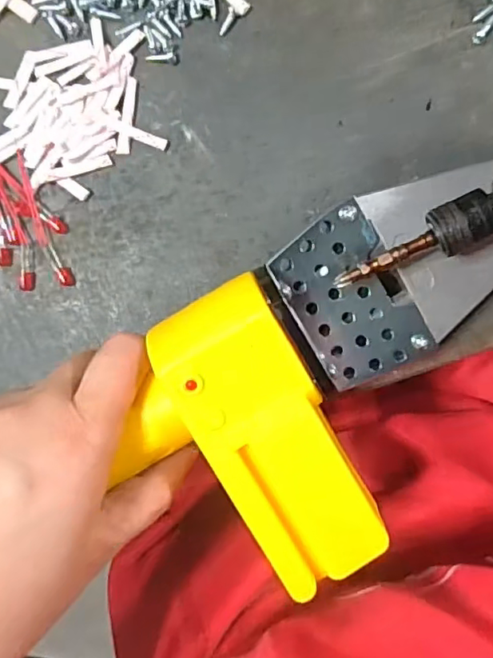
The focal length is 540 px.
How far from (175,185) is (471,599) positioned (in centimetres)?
20.9

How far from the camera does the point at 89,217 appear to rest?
253 mm

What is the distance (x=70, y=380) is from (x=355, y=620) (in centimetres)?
14.2

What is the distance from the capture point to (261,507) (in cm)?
21.1

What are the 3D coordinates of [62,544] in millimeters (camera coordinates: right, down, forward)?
(-56, 66, 188)

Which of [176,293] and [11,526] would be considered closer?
[11,526]

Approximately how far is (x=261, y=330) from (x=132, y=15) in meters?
0.16

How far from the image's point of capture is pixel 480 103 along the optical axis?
0.23 m

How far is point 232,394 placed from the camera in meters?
0.20

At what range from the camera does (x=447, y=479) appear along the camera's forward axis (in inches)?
12.32

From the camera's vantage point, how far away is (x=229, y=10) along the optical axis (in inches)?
9.29

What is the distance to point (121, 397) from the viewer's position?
7.97 inches

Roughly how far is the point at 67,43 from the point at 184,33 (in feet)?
0.18

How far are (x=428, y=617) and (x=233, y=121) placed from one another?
219 millimetres

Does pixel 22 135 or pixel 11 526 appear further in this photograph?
pixel 22 135

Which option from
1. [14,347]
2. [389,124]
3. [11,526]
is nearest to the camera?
[11,526]

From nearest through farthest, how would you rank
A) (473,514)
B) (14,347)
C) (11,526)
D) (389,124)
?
(11,526), (389,124), (14,347), (473,514)

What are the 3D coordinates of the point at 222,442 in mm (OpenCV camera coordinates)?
(-7, 39, 205)

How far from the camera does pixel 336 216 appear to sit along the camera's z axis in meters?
0.21

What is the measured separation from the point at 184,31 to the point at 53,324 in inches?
5.82

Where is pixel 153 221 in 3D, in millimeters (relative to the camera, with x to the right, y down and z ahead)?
(-42, -51, 252)

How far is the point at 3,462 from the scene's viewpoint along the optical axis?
7.39 inches
